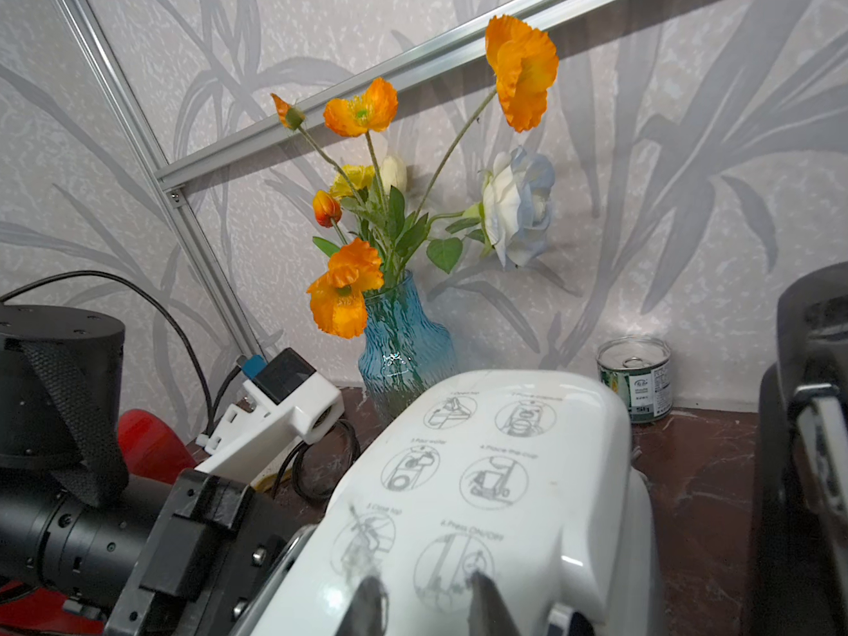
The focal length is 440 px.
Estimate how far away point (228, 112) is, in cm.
64.0
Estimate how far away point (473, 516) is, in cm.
13.4
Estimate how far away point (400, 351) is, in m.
0.525
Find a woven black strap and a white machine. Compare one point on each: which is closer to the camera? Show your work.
Woven black strap: pixel (95, 479), depth: about 20.6 cm
White machine: pixel (498, 487), depth: about 14.3 cm
Comparison: 14.3 < 20.6
Answer: white machine
